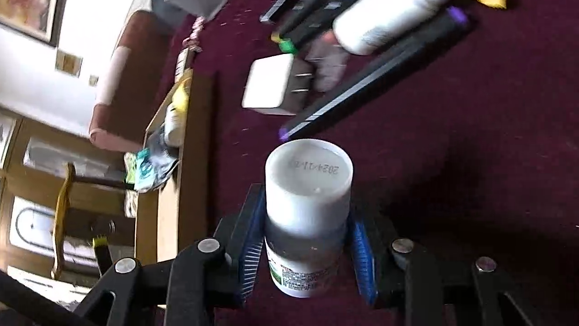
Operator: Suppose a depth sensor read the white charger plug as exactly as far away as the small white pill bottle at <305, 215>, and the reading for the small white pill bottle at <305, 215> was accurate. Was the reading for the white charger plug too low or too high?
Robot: Too low
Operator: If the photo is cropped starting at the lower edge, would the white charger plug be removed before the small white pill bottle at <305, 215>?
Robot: No
